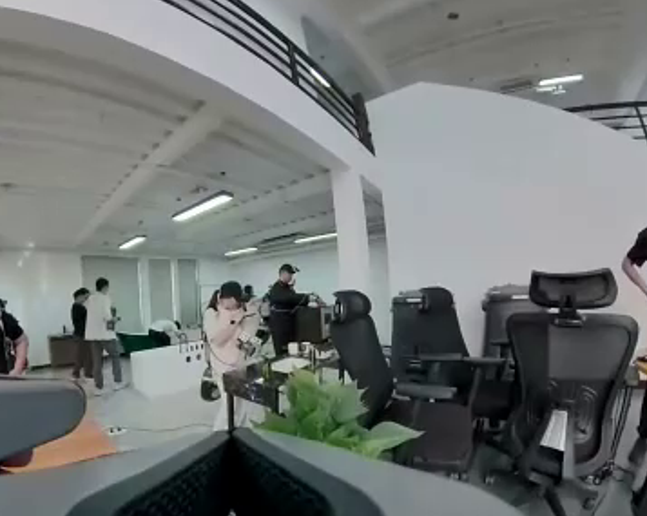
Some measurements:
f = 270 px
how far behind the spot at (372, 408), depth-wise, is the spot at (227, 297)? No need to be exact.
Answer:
3 feet
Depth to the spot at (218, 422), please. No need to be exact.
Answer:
7 feet
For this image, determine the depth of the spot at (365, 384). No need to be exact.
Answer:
4 feet
